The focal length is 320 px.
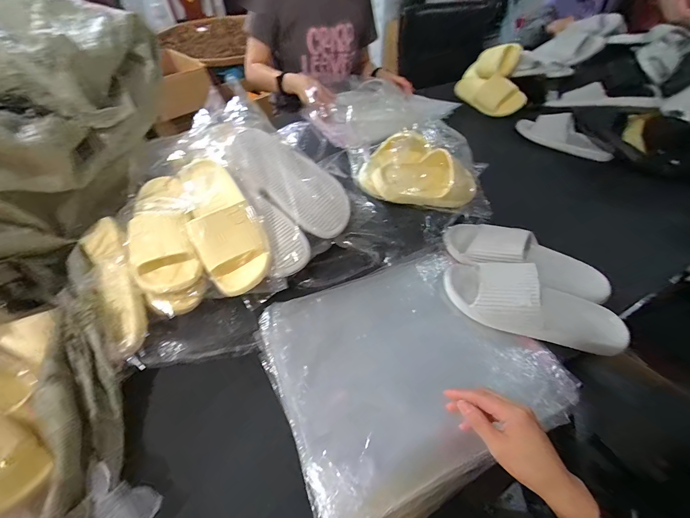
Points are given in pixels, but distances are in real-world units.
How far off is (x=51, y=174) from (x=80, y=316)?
240 mm

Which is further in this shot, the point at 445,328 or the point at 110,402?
the point at 445,328

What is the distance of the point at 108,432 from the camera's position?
389mm

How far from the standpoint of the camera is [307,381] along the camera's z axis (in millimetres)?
442

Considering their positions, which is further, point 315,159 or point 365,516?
point 315,159

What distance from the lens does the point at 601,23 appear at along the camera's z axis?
106.4 cm

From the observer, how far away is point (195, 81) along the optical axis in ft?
6.380

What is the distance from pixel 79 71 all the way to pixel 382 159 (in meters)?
0.565

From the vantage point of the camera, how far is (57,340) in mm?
422

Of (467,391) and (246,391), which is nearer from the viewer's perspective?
(467,391)

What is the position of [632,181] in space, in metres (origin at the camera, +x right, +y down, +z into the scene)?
(0.760, -0.206, 0.838)

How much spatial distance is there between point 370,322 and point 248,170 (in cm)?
36.1

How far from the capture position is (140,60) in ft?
2.150

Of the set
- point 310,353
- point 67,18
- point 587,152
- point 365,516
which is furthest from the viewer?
point 587,152

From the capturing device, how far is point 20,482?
0.365 meters

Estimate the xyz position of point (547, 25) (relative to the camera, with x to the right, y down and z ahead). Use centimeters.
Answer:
(90.7, -104.9, 142.1)

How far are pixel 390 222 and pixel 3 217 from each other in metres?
0.607

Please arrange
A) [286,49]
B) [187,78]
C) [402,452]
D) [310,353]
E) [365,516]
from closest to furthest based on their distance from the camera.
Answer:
[365,516]
[402,452]
[310,353]
[286,49]
[187,78]

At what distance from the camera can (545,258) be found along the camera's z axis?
0.617m

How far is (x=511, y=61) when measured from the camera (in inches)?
41.01

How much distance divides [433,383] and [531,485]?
16.1 centimetres

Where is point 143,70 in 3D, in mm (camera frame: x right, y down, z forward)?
(-419, -392, 658)

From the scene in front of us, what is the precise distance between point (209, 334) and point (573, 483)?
1.598 feet
